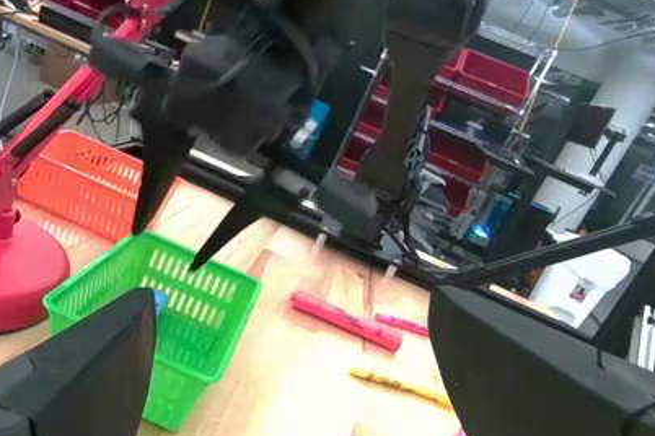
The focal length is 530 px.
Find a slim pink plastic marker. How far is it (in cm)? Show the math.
Location: (385, 337)
Edge pixels: (291, 296), (400, 343)
Span in pixels = √((400 - 291)² + (343 - 296)²) = 119 px
Real span ≈ 12.1 cm
Distance = focal length × real span / span in pixels = 530 × 12.1 / 119 = 53.9 cm
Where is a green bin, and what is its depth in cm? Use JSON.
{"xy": [211, 293], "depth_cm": 43.9}
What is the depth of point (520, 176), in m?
4.049
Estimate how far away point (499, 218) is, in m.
4.521
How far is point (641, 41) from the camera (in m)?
4.261
